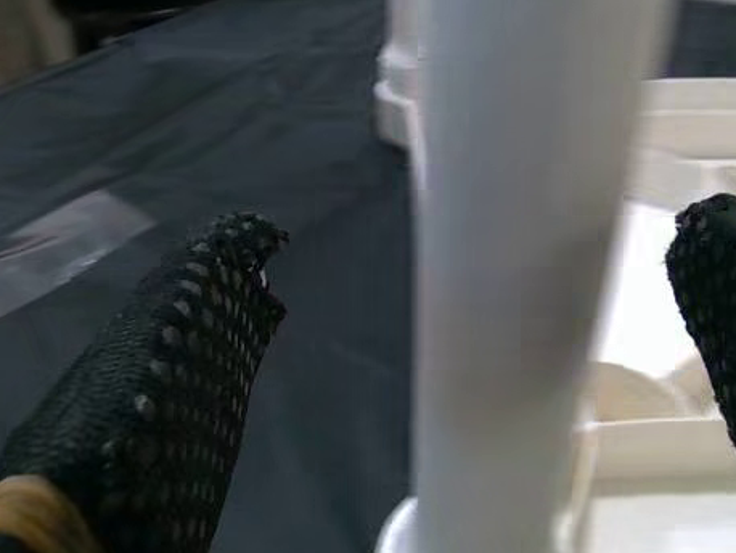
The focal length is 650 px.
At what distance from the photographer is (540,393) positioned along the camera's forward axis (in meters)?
0.114

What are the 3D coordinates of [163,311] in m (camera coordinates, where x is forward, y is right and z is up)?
(0.072, -0.022, -0.004)

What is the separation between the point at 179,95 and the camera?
0.519 m

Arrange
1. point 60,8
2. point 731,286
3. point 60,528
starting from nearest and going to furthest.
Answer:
point 60,528
point 731,286
point 60,8

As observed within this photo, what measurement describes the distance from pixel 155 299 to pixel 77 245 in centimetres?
33.0

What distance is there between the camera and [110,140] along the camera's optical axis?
466 mm

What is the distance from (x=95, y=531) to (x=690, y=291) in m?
0.079

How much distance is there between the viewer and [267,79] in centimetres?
54.9

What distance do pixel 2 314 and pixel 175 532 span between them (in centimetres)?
30.8

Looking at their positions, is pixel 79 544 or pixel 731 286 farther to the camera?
pixel 731 286

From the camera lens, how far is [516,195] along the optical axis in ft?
0.312

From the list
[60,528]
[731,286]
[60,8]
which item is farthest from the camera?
[60,8]

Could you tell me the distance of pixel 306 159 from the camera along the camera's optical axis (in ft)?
1.473

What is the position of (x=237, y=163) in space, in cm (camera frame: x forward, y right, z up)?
(44.8, -8.9, 7.8)

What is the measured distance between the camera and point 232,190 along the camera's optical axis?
0.422m

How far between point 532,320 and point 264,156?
37.3 centimetres

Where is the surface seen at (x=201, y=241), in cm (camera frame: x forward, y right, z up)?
(9.0, -2.2, 0.5)

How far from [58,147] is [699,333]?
1.516 feet

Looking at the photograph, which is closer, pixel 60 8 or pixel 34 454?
pixel 34 454

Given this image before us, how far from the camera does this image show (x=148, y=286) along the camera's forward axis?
0.259 feet

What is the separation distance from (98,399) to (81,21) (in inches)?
34.93

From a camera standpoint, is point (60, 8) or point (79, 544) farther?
point (60, 8)

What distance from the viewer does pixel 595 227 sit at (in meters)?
0.100
